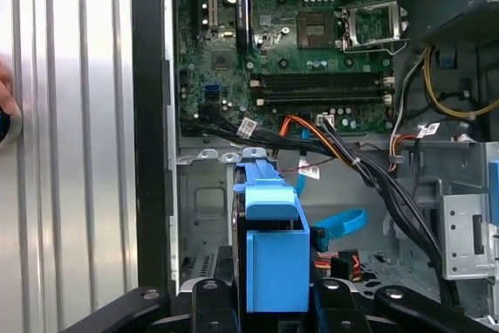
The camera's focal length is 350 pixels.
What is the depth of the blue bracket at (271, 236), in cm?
11.7
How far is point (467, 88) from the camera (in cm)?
40.5
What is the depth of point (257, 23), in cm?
39.6
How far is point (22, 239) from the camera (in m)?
0.404
